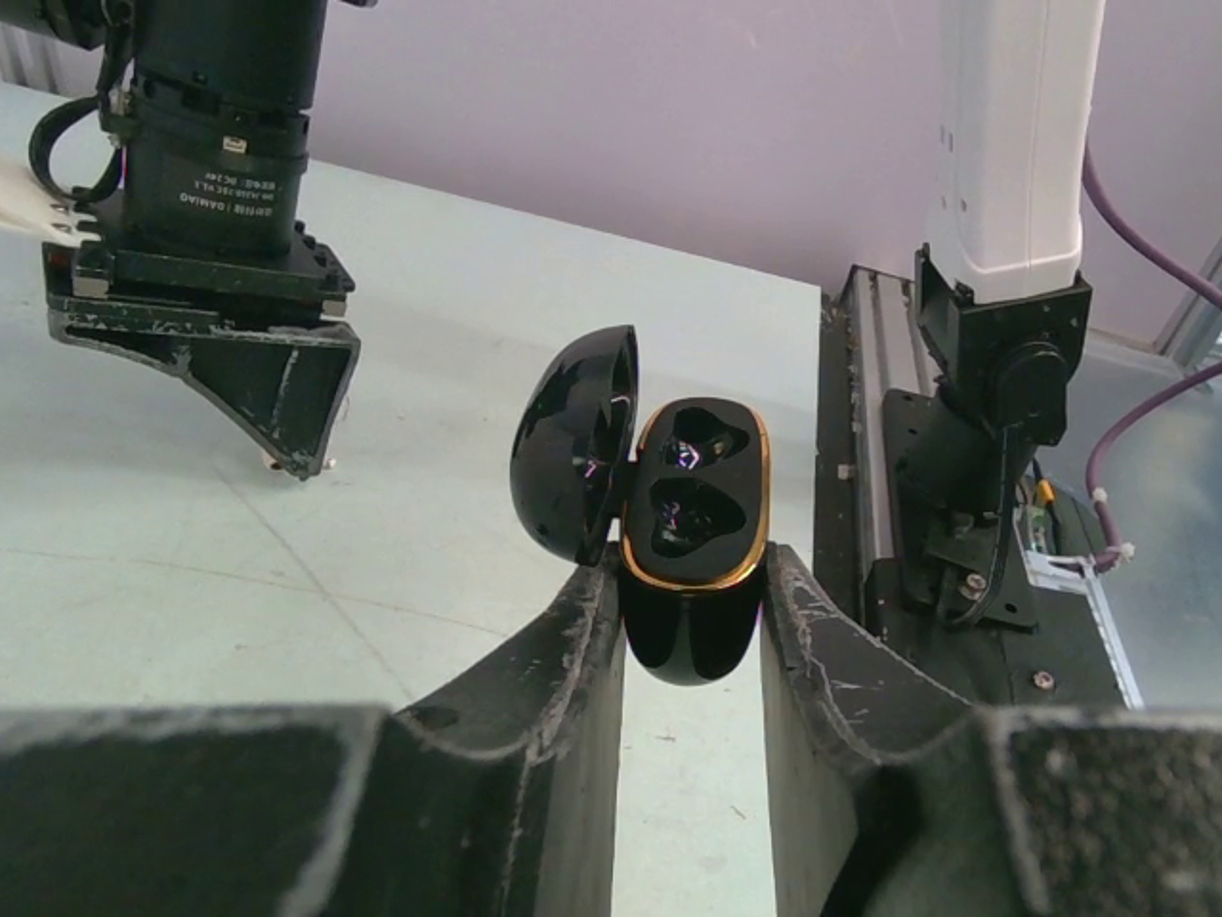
Input: The glossy black dome seen at <575, 430> — how wide is it in reality in centimetres?
Output: 2 cm or so.
